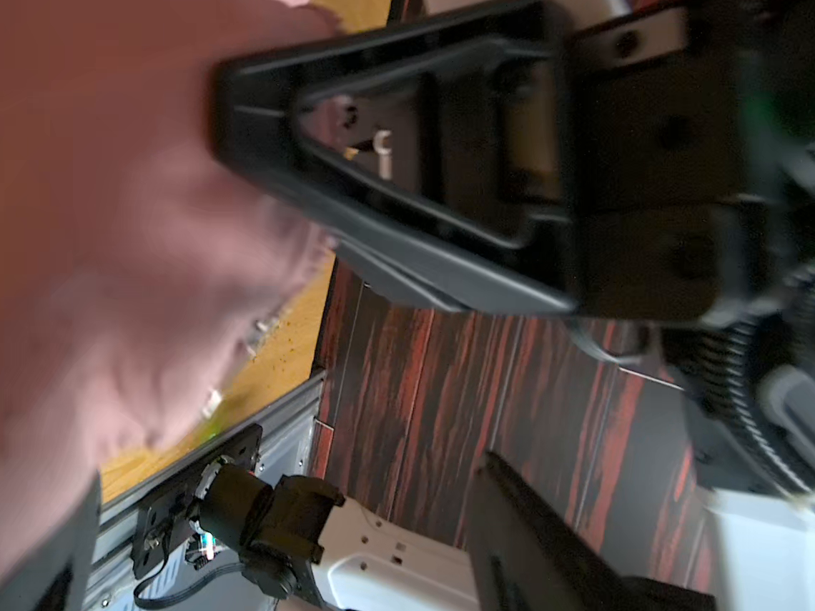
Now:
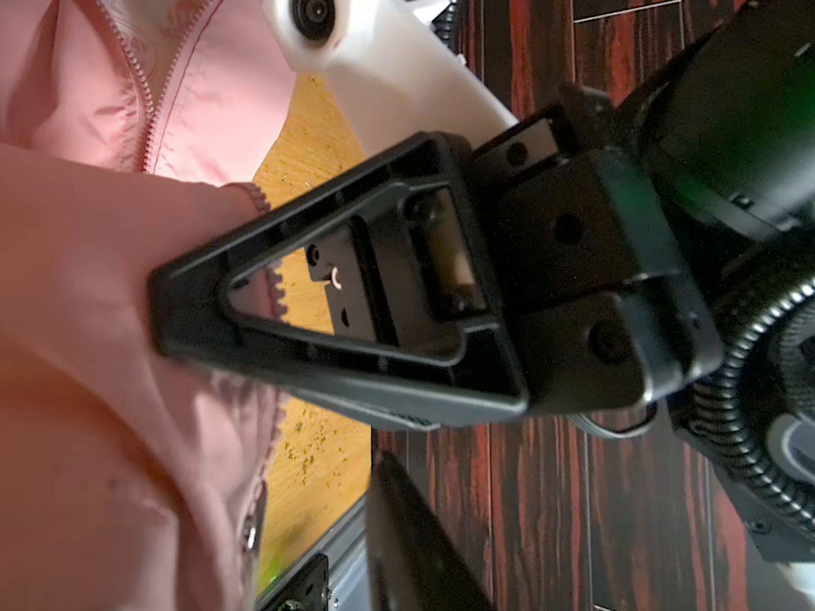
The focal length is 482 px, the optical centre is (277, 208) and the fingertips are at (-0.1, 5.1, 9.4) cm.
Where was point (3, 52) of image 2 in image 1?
out of view
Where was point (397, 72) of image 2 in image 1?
out of view
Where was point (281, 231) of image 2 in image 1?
[362, 58]
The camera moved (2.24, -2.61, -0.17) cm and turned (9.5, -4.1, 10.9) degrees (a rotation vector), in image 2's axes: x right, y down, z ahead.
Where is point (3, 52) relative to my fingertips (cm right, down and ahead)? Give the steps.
In image 1: out of view, so can't triangulate
Depth ≈ 24.2 cm
Right of the camera ≈ -13.8 cm
Down from the camera ≈ -7.4 cm
From the fingertips = (right, down, depth) - fingertips = (-13.8, -7.4, 24.2) - (-0.1, 5.1, 9.4) = (-13.7, -12.5, 14.8) cm
Would closing now pinch that exact spot? no
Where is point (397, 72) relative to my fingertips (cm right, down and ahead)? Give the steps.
In image 1: out of view, so can't triangulate
Depth ≈ 15.0 cm
Right of the camera ≈ 3.7 cm
Down from the camera ≈ -4.0 cm
From the fingertips = (right, down, depth) - fingertips = (3.7, -4.0, 15.0) - (-0.1, 5.1, 9.4) = (3.8, -9.1, 5.6) cm
Would closing now pinch that exact spot? no
